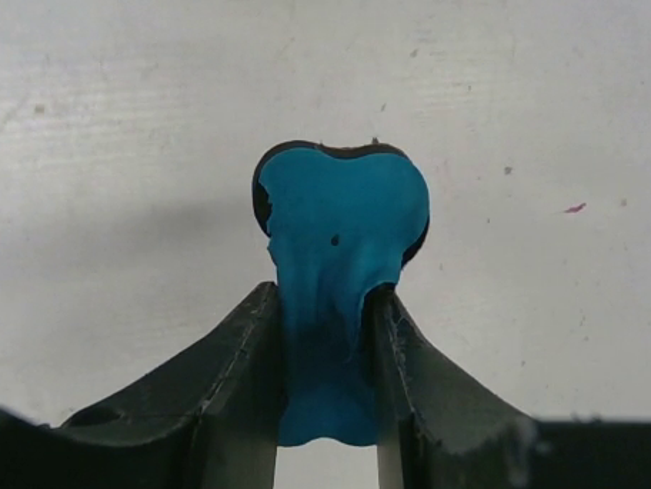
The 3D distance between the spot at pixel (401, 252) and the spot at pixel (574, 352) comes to 292 millimetres.
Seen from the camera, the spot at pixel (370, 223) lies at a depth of 130 millimetres.
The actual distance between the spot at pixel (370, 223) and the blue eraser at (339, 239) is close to 7 millimetres.
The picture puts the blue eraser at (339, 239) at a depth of 131 millimetres.
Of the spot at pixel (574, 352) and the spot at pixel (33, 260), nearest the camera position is the spot at pixel (33, 260).
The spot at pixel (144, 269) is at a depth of 281 millimetres.
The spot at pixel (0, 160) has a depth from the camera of 256 millimetres.
